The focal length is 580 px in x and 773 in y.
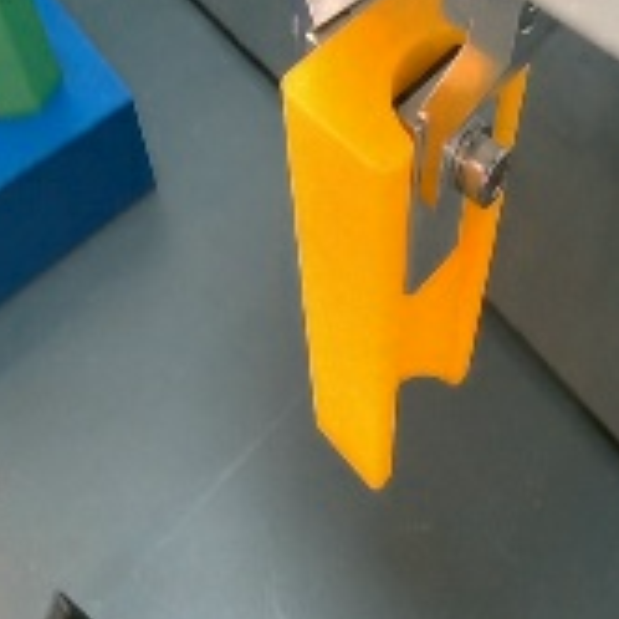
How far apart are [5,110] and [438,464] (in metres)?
0.255

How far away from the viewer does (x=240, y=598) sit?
9.71 inches

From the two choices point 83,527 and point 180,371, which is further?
point 180,371

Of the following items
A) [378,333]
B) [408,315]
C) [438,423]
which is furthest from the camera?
[438,423]

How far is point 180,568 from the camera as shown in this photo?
254 millimetres

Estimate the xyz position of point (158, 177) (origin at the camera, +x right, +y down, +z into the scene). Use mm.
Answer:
(-90, -59, 359)

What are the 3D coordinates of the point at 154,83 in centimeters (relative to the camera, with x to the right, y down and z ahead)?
(-10.2, -11.2, 39.8)

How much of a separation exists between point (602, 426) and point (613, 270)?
0.191 ft

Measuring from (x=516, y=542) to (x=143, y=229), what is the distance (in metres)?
0.236

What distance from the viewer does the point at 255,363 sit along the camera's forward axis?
0.298 meters

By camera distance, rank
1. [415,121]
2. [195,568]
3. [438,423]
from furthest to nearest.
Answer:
[438,423], [195,568], [415,121]

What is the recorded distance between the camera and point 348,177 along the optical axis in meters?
0.115

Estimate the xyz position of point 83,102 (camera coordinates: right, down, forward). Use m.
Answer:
(-0.117, -0.081, 0.315)

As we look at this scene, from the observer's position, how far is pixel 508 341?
0.296 meters

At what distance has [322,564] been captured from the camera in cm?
25.1

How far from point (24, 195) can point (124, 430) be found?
0.102 metres

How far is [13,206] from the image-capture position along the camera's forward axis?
300 mm

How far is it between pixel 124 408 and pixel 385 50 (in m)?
0.214

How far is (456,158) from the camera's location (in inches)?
4.38

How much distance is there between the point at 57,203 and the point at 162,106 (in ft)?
0.326

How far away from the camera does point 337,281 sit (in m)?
0.138

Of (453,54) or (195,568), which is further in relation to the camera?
(195,568)

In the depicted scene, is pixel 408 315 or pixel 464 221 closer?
pixel 464 221
